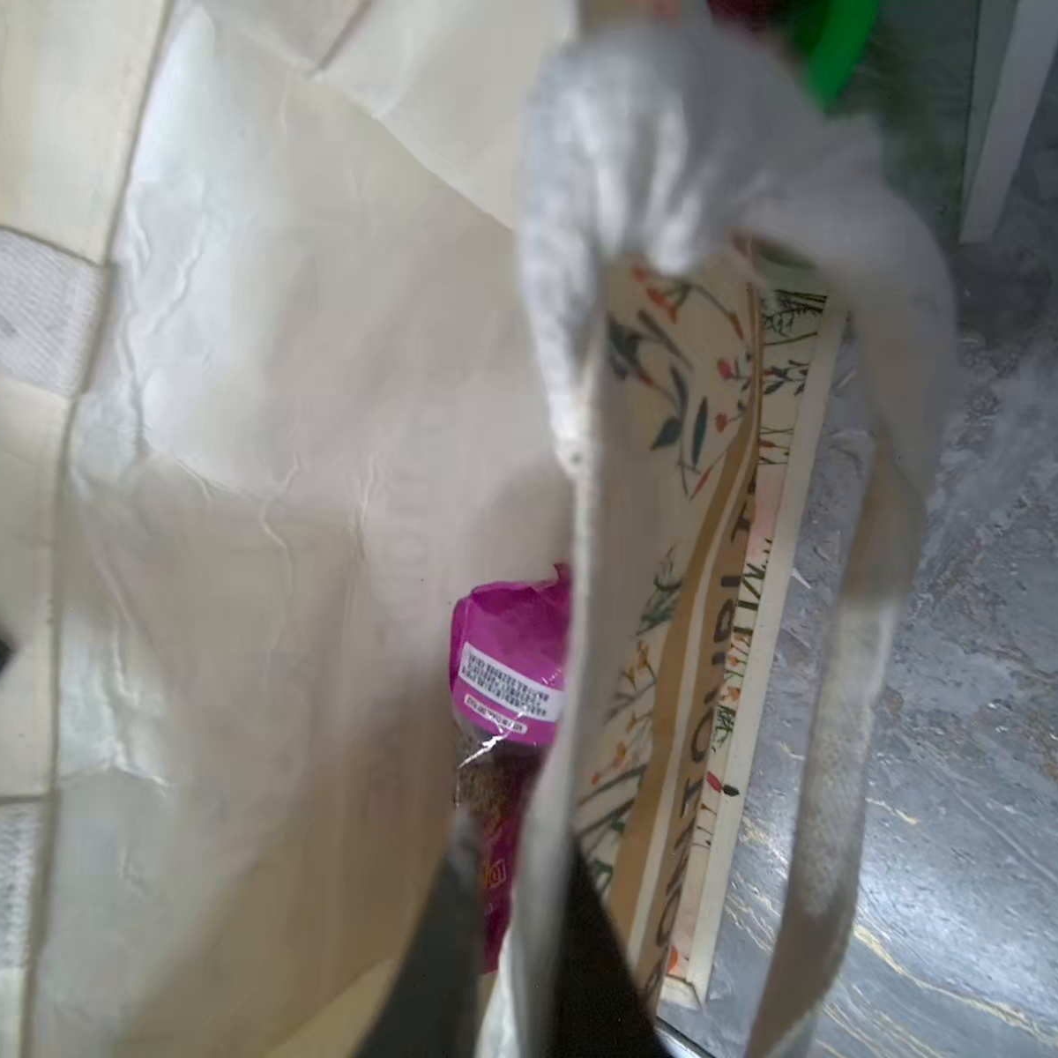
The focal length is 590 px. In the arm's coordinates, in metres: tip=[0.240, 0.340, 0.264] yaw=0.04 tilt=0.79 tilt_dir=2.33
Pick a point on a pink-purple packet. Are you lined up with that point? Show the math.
Pink-purple packet: at (510, 659)
Spot straight below the gripper: (773, 660)
Offset right in the image: about -0.074 m
Offset up in the image: about 0.010 m
Image right, in the arm's axes = (cos(yaw), sin(yaw)) = (cos(0.04), sin(0.04)) = (0.999, 0.040)
Image up, in the arm's axes = (-sin(yaw), cos(yaw)) = (-0.040, 0.999)
Move = offset right * image right + offset up * image up = -0.074 * (0.999, 0.040) + 0.010 * (-0.040, 0.999) = (-0.074, 0.007) m
Target = tip + move = (0.240, 0.340) + (-0.074, 0.007) = (0.166, 0.347) m
Length of the move = sqrt((-0.074)^2 + 0.007^2) = 0.074 m
Lined up (within 0.02 m)? 0.074 >= 0.02, so no
